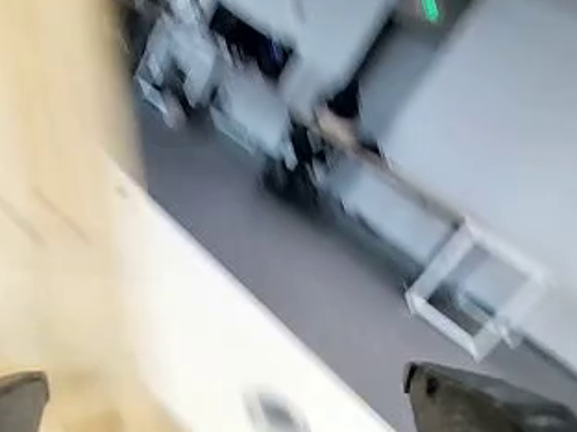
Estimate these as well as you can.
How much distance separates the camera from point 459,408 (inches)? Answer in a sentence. Point 459,408 sits about 3.2 inches away.
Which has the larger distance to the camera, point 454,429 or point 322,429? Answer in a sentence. Point 322,429 sits farther back.
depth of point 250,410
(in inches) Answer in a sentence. The camera is 16.0 inches from point 250,410.
